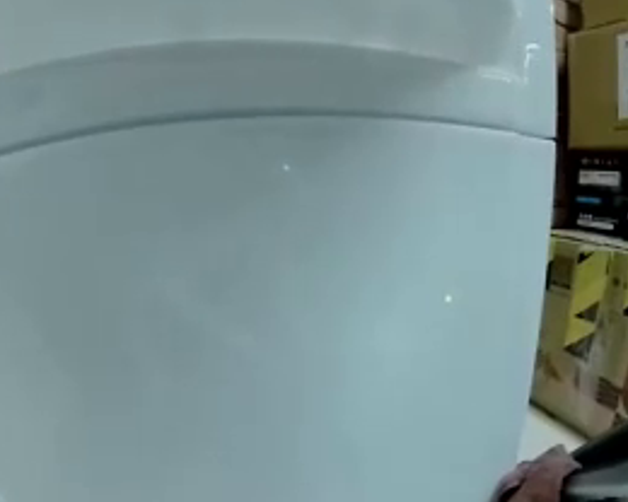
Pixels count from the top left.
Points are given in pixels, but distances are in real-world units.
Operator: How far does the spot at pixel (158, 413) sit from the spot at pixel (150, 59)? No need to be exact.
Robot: 11 centimetres.
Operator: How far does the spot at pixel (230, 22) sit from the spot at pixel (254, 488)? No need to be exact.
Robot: 16 centimetres.
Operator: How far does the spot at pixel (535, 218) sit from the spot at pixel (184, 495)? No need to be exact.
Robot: 20 centimetres.
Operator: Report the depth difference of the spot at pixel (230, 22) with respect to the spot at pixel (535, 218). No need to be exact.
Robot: -5 centimetres.
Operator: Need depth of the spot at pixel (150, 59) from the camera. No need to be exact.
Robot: 10 centimetres.
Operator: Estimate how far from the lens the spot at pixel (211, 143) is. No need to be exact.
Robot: 11 centimetres.
